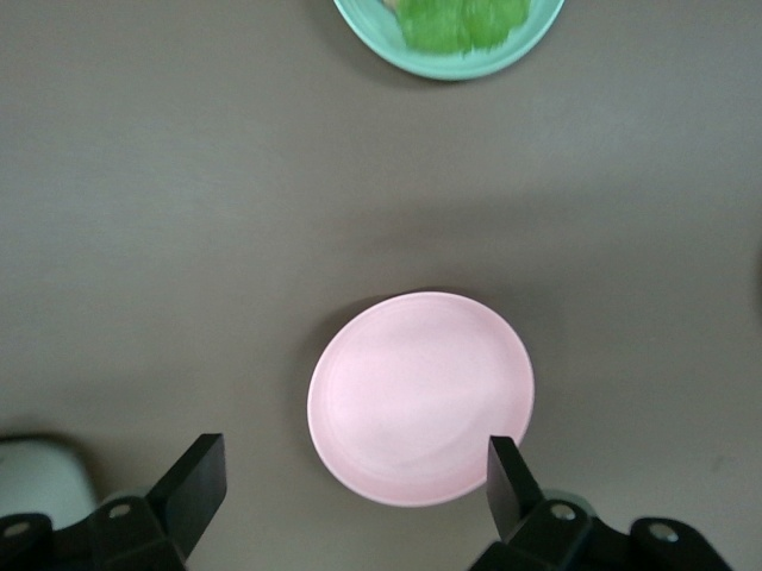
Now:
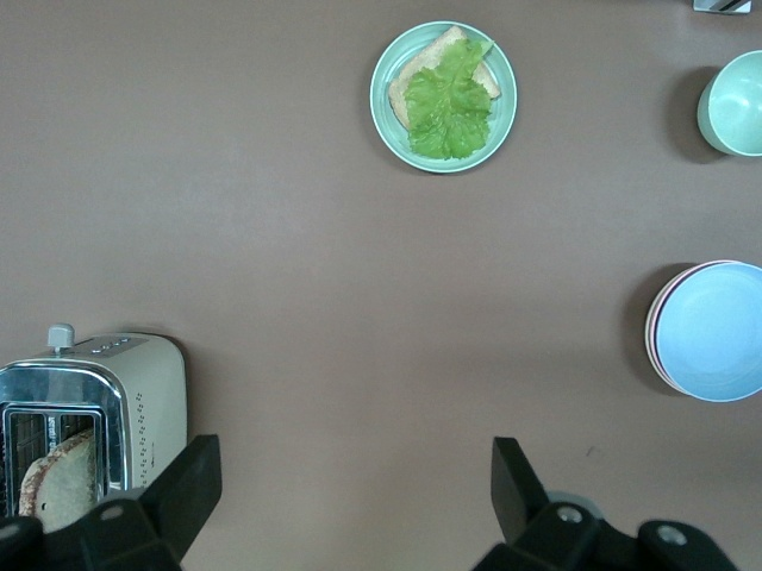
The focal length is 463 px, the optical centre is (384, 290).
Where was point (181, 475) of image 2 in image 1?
on the gripper
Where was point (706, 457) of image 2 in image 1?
out of view
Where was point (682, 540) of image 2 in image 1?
on the gripper
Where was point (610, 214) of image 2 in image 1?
[727, 111]
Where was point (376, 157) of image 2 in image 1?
[344, 68]
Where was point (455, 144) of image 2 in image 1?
[478, 23]
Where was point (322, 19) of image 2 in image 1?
out of view
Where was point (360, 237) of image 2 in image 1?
[339, 213]
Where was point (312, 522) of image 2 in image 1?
out of view
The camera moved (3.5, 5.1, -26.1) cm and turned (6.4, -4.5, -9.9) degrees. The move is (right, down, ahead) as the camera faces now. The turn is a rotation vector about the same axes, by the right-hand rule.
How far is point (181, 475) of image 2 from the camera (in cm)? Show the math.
In image 1: it moves with the camera, so can't triangulate
Depth by eye ≈ 12.5 cm
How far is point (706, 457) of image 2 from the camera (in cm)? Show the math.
In image 1: out of view, so can't triangulate
Depth by eye ≈ 70.1 cm
